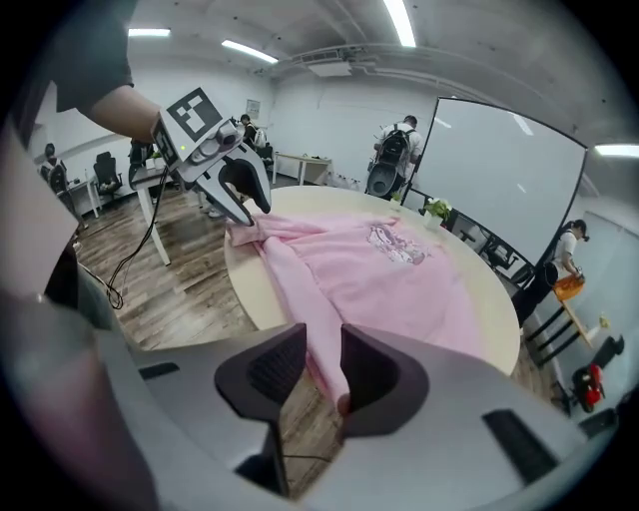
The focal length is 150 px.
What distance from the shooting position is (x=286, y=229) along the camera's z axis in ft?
0.925

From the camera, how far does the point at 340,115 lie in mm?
2762

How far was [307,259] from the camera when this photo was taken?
234mm

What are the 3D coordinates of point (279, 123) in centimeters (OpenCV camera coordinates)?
(-138.6, -389.6, 364.1)

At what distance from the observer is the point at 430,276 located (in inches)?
10.57

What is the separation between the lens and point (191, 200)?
207.1 cm

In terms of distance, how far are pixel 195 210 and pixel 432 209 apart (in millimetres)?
2763

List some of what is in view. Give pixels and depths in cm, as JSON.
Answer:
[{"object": "hem", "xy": [319, 340], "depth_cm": 14.3}]

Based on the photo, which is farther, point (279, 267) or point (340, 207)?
point (340, 207)

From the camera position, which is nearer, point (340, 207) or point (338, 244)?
point (338, 244)

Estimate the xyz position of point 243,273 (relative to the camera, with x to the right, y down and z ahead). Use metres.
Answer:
(-0.116, 0.032, 0.198)

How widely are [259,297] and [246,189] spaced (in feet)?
0.558

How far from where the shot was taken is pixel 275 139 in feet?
12.935

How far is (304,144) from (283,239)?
4396 millimetres

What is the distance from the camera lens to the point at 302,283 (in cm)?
19.2

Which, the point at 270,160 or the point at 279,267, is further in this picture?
the point at 270,160

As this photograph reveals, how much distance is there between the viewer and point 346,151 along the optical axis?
10.027 ft

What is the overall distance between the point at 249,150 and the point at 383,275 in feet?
0.956
